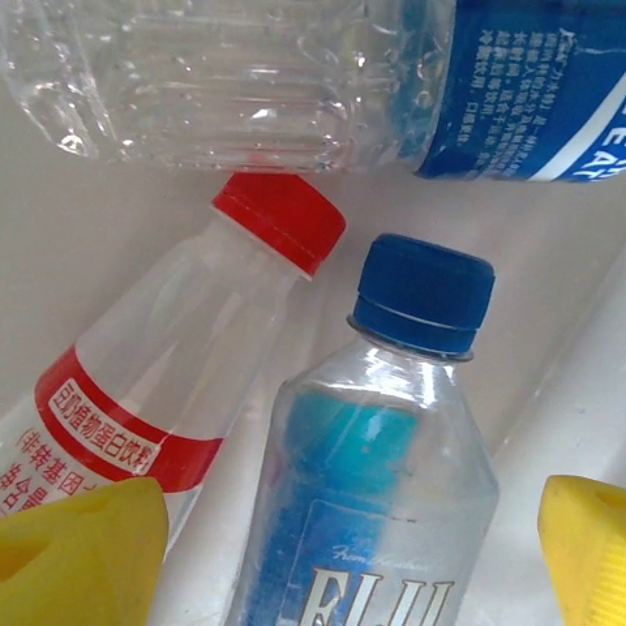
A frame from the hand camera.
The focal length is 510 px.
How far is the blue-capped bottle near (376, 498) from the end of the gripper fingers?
~1.8 centimeters.
